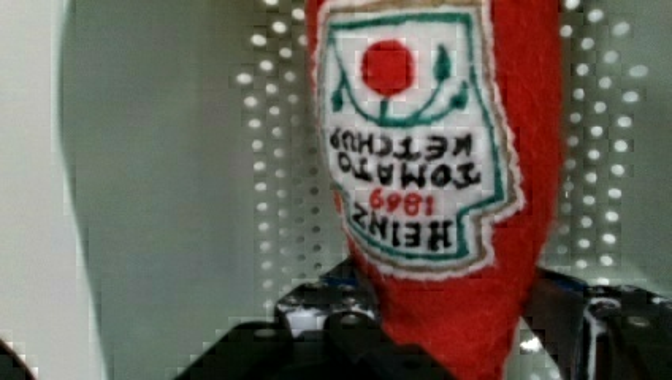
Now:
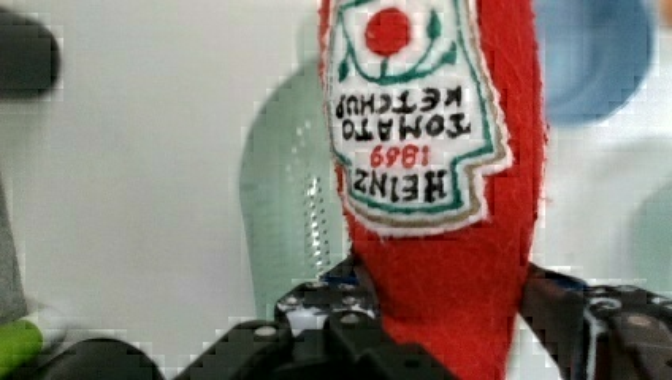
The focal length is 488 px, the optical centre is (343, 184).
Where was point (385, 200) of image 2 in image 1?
moved
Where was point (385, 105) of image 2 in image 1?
moved
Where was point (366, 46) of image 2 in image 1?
moved
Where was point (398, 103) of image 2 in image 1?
moved
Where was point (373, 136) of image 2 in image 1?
moved
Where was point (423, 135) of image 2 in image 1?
moved
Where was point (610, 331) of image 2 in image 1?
on the gripper
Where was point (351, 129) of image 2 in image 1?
moved
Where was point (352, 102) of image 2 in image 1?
moved
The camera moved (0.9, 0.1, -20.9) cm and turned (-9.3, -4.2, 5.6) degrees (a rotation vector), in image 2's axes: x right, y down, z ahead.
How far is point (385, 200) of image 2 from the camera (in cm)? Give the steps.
Match in image 1: it moved, so can't triangulate
Depth by eye ≈ 13.4 cm
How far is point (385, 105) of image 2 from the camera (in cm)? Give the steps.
Match in image 1: it moved, so can't triangulate
Depth by eye ≈ 12.6 cm
